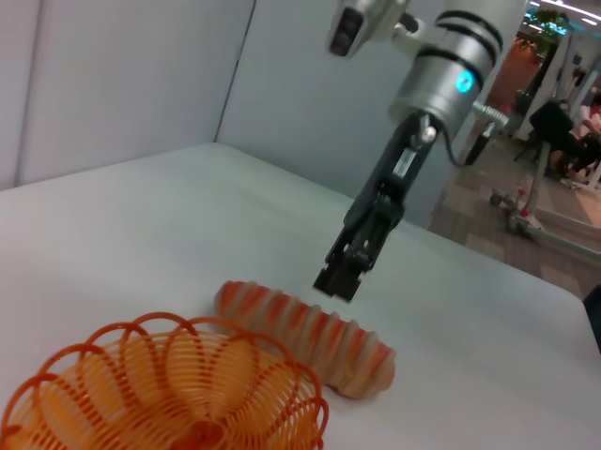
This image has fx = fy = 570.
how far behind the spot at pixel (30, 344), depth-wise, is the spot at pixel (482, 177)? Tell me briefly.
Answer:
357.6 cm, approximately.
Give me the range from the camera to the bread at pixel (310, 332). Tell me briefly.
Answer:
38.9 cm.
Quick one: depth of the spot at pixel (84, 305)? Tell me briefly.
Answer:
Roughly 39.3 cm from the viewpoint.
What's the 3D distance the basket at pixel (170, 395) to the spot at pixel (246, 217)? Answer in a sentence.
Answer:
That's roughly 32.6 cm.
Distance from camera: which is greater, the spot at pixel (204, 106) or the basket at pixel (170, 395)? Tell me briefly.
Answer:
Looks like the spot at pixel (204, 106).
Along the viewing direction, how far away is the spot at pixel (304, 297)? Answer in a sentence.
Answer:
That's 50.0 cm.
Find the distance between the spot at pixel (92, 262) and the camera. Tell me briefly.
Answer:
44.5 cm, roughly.
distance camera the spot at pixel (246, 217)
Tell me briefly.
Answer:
62.7 cm, roughly.
